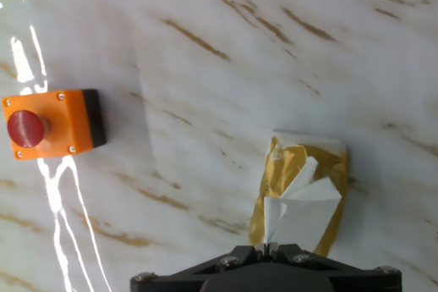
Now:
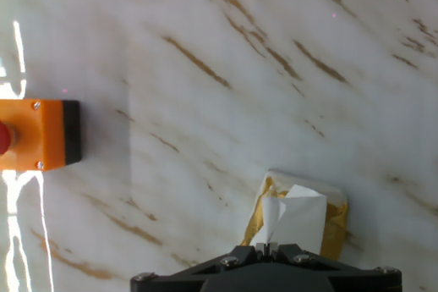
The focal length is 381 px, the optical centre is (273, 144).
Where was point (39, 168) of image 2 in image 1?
[71, 151]
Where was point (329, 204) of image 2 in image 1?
[330, 154]
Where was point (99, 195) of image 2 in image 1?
[126, 171]
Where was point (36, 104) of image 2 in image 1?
[61, 95]
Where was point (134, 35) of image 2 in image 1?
[137, 23]
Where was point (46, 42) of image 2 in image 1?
[61, 40]
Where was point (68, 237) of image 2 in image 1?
[105, 212]
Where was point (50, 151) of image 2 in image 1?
[78, 136]
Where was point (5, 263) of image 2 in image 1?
[53, 244]
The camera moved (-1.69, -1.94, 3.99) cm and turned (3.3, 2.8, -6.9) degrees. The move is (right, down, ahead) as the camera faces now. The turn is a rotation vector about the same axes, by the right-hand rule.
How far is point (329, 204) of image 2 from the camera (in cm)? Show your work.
In image 1: (330, 154)
Lens distortion: small
With the camera's turn undone = (330, 154) rotated by (-3.3, -2.8, 6.9) degrees = (308, 181)
Disparity in y = 181 - 204 = -23 px
Pixels from centre = 181 - 144 = 37 px
Depth = (focal length · move down - pixels from centre · move ahead) / disparity = (381 · (-1.94) - 37 · 3.99) / (-23) = (-739.14 - 147.63) / (-23) = -886.77 / (-23) = 38.6 cm
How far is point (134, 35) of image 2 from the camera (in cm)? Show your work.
In image 1: (137, 23)
Lens distortion: small
With the camera's turn undone = (137, 23) rotated by (-3.3, -2.8, 6.9) degrees = (133, 28)
Disparity in y = 28 - 35 = -7 px, too small to triangulate
Depth ≈ 41.4 cm
